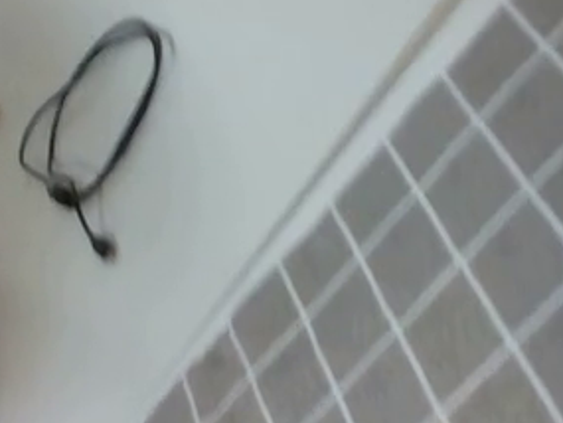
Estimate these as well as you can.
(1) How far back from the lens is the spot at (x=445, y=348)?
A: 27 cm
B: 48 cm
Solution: B: 48 cm
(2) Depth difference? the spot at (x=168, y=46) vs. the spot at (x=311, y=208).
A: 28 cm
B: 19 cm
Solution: B: 19 cm
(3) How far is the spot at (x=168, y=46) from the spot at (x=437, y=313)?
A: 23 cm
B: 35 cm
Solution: B: 35 cm
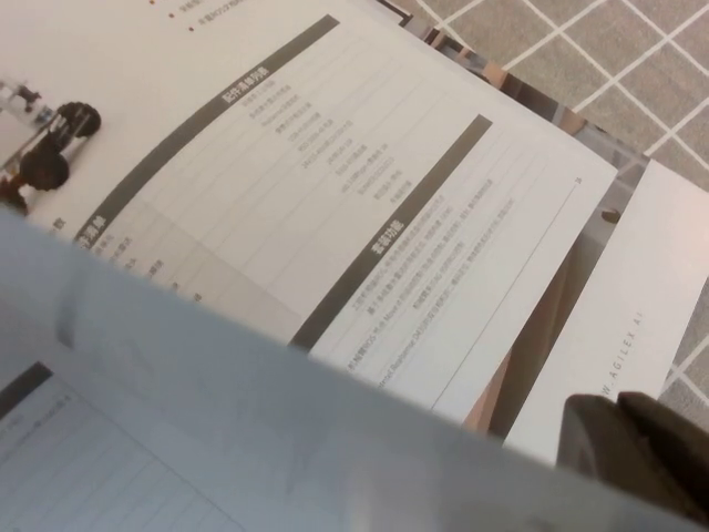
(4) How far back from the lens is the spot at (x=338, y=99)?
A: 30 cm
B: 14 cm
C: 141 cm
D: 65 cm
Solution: A: 30 cm
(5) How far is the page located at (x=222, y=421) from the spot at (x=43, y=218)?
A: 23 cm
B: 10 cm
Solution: B: 10 cm
